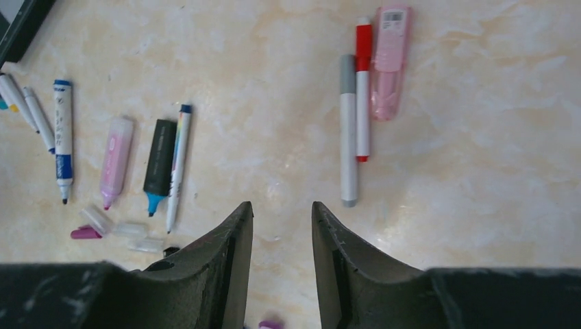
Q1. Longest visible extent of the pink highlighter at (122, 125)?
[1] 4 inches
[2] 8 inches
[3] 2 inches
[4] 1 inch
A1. 1

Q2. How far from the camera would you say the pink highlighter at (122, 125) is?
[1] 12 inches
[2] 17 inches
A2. 1

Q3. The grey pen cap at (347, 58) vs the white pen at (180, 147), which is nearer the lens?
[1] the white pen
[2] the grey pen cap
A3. 2

